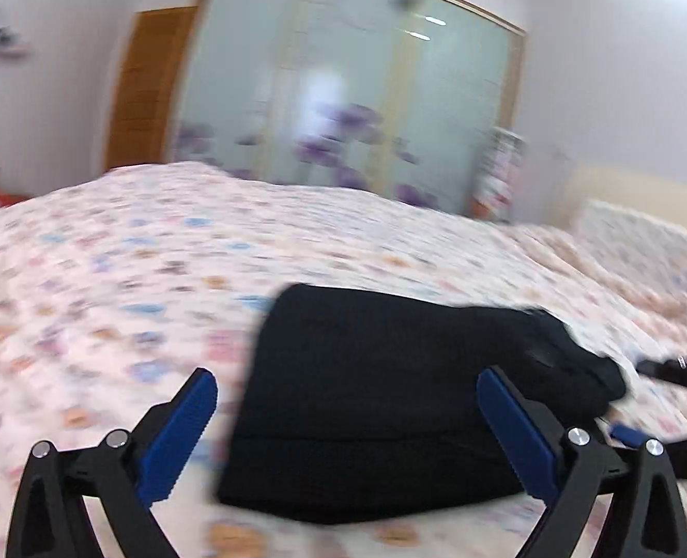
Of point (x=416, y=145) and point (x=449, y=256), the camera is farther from point (x=416, y=145).
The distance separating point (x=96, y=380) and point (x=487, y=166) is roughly 2.39 meters.
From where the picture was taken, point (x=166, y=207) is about 0.60 meters away.
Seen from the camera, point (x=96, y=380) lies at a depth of 0.17 meters.
